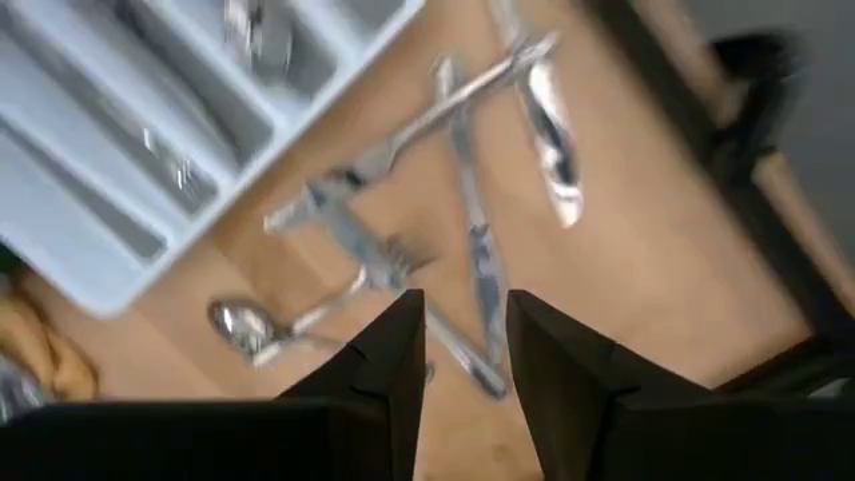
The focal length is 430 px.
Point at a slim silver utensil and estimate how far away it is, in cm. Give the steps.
Location: (342, 182)
Endpoints: (268, 230), (553, 49)
Size in pixels = √((553 - 268)² + (230 - 49)²) = 338 px
Real size ≈ 22.4 cm
Depth = focal length × real size / size in pixels = 430 × 22.4 / 338 = 28.5 cm
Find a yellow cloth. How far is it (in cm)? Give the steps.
Location: (34, 346)
Endpoints: (27, 368), (59, 334)
Size in pixels = √((59 - 27)² + (368 - 334)²) = 47 px
Real size ≈ 3.7 cm
Depth = focal length × real size / size in pixels = 430 × 3.7 / 47 = 33.9 cm
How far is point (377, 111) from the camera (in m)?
0.278
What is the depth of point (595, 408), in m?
0.063
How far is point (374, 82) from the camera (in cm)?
27.2
